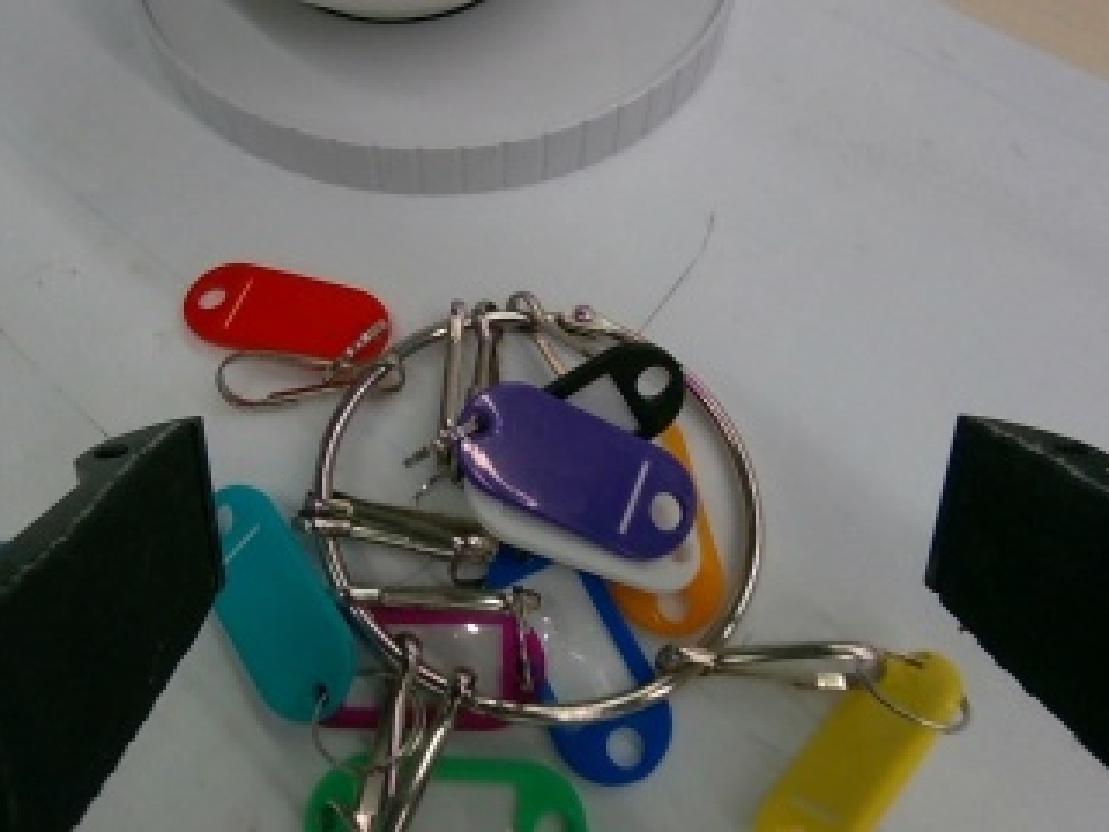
Q1. Width of the purple key tag near x=556, y=462 please. Measure in inches.
A1. 0.8

Q2. longest dimension the purple key tag near x=556, y=462
Measure in inches.
A2. 1.8

Q3. please estimate depth for the purple key tag near x=556, y=462
Measure in inches.
A3. 5.3

